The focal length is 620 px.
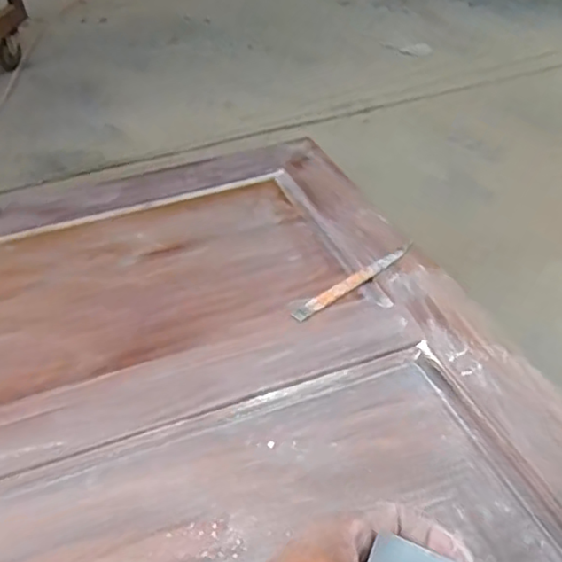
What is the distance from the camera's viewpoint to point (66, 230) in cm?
80.2

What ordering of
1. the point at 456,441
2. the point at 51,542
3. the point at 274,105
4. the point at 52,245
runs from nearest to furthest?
the point at 51,542 → the point at 456,441 → the point at 52,245 → the point at 274,105

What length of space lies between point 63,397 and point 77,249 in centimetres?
23.9

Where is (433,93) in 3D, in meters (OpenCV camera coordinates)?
(0.475, -0.586, 1.944)

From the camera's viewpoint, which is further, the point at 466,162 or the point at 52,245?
the point at 466,162

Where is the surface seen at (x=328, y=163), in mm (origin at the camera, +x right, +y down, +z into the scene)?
(69, -171, 905)

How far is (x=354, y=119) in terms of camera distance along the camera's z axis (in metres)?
1.81

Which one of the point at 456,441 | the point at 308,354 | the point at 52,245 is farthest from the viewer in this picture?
the point at 52,245

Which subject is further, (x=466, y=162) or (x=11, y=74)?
(x=11, y=74)

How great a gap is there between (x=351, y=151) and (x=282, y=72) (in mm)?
488

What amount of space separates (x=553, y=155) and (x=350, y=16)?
1025 millimetres

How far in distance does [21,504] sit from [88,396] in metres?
0.11

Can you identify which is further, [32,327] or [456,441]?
[32,327]

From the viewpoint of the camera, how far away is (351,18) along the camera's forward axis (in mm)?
2275

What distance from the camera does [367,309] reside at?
655mm

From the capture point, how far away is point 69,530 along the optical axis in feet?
1.57

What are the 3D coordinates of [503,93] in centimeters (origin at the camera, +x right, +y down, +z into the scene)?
(68.6, -58.0, 192.5)

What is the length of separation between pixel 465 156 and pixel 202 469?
1.35 metres

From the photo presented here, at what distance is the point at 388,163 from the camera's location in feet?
5.18

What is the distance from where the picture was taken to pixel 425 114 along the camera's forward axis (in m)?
1.83

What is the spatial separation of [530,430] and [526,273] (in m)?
0.83

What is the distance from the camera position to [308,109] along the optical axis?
1864mm

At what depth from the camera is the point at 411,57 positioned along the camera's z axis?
6.847ft
